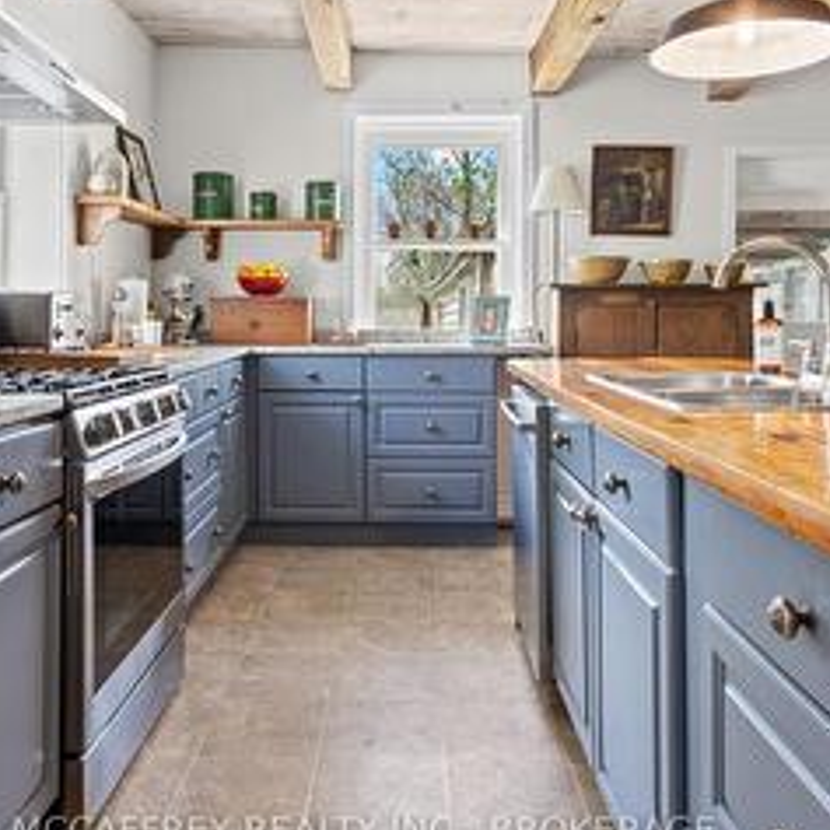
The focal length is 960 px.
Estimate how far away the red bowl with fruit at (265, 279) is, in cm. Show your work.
Opposite edges: (236, 279), (288, 279)
Actual span ~ 26.3 cm
Apparent span = 288 - 236 = 52 px
Distance = focal length * actual span / apparent span = 960 * 26.3 / 52 = 485.5 cm
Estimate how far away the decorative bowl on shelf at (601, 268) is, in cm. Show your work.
Opposite edges: (573, 270), (627, 270)
Actual span ~ 26.3 cm
Apparent span = 627 - 573 = 54 px
Distance = focal length * actual span / apparent span = 960 * 26.3 / 54 = 467.6 cm
